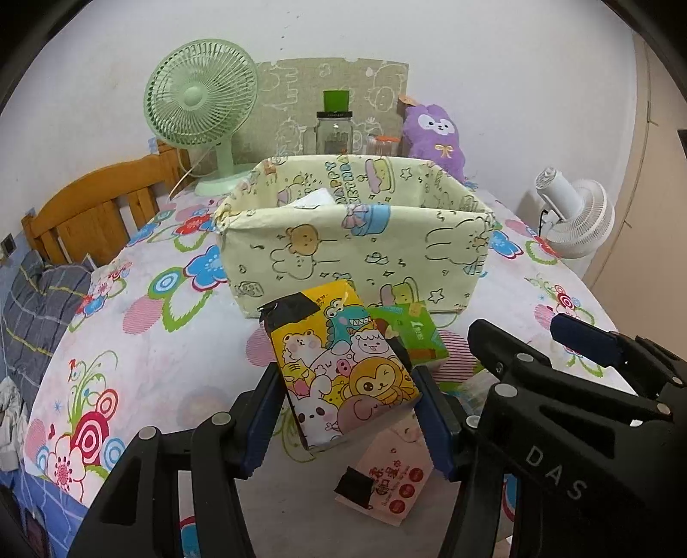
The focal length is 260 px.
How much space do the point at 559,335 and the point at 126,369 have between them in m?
0.337

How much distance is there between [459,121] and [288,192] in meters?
0.575

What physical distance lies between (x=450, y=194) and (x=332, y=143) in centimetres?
34.2

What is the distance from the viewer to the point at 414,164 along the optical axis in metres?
0.265

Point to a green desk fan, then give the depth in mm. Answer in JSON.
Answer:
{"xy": [200, 99], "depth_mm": 285}

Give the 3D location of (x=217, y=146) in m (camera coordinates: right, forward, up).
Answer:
(-0.267, 0.433, 0.319)

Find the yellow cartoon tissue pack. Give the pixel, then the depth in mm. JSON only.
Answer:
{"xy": [344, 365], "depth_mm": 104}

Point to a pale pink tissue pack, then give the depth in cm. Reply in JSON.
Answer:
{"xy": [387, 477], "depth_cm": 12.2}

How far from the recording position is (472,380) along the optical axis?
0.573 ft

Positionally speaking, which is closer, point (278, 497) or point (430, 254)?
point (278, 497)

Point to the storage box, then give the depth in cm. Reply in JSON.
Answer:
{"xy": [357, 253], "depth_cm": 17.3}

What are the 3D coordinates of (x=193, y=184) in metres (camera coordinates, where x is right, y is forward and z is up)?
(-0.376, 0.529, 0.286)

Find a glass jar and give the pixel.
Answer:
(335,131)

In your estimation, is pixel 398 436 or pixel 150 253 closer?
pixel 398 436

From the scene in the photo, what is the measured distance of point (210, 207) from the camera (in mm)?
408

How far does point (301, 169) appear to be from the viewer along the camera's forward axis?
0.863 feet

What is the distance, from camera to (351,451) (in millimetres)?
141

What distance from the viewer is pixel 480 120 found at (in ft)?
1.751

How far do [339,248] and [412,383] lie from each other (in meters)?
0.101

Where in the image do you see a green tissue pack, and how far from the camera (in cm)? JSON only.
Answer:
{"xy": [412, 335], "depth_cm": 17.6}

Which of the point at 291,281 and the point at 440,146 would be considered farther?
the point at 440,146

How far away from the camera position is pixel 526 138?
55.7 centimetres

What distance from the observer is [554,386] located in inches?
2.52
